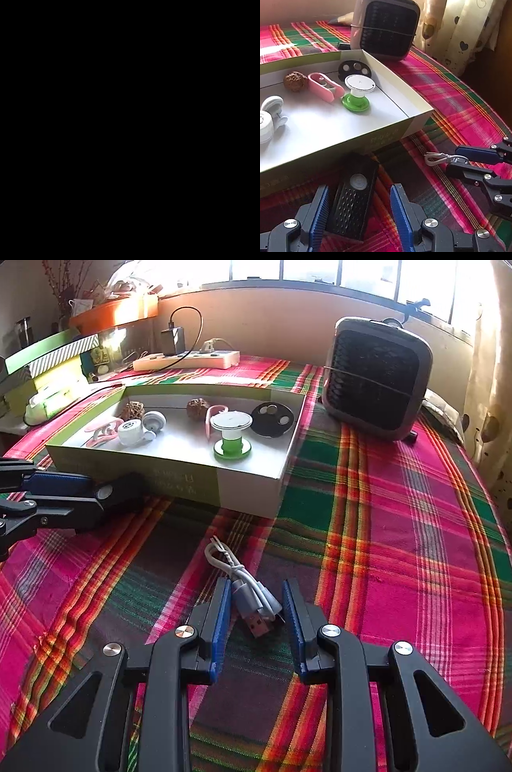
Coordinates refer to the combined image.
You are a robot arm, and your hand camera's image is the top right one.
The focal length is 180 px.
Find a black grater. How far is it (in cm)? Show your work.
Location: (352, 204)
Edge pixels: (336, 192), (371, 200)
Apparent size = √((371 - 336)² + (200 - 192)²) = 36 px
Real size ≈ 2.5 cm
Distance = focal length · real size / apparent size = 180 · 2.5 / 36 = 12.5 cm
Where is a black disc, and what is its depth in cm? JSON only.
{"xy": [354, 69], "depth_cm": 23.1}
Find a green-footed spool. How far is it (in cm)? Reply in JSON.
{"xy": [358, 90], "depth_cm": 18.1}
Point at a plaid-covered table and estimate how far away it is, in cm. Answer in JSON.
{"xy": [461, 108], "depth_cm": 27.4}
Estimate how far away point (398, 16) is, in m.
0.244
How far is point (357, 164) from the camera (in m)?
0.140
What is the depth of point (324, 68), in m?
0.234
